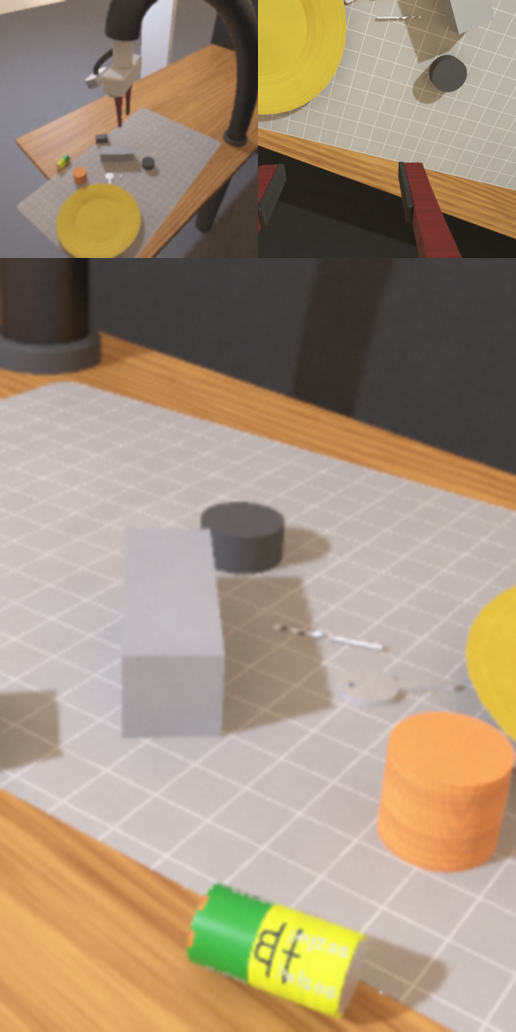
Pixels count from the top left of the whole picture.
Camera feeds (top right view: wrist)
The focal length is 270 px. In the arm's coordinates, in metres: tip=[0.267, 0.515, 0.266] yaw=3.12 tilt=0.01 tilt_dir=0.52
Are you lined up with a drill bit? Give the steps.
Drill bit: pixel (397, 17)
Where the gripper would land: (358, 43)
Error right in the picture ≈ 0.049 m
Error up in the picture ≈ 0.030 m
Picture right, in the arm's axes = (cos(yaw), sin(yaw)) = (cos(3.12), sin(3.12)) = (-1.000, 0.022)
Picture up, in the arm's axes = (-sin(yaw), cos(yaw)) = (-0.022, -1.000)
Move = error right × picture right + error up × picture up = 0.049 × (-1.000, 0.022) + 0.030 × (-0.022, -1.000) = (-0.050, -0.029) m
Goal = tip + move = (0.267, 0.515) + (-0.050, -0.029) = (0.217, 0.486) m
Distance to move = √((-0.050)² + (-0.029)²) = 0.058 m
Lined up (within 0.02 m)? 0.058 ≥ 0.02, so no
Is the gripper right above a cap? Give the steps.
Cap: pixel (447, 73)
Where the gripper would land: (358, 43)
Error right in the picture ≈ 0.115 m
Error up in the picture ≈ -0.037 m
Picture right, in the arm's axes = (cos(yaw), sin(yaw)) = (cos(3.12), sin(3.12)) = (-1.000, 0.022)
Picture up, in the arm's axes = (-sin(yaw), cos(yaw)) = (-0.022, -1.000)
Move = error right × picture right + error up × picture up = 0.115 × (-1.000, 0.022) + (-0.037) × (-0.022, -1.000) = (-0.114, 0.040) m
Goal = tip + move = (0.267, 0.515) + (-0.114, 0.040) = (0.153, 0.555) m
Distance to move = √((-0.114)² + 0.040²) = 0.121 m
Lined up (within 0.02 m)? 0.121 ≥ 0.02, so no
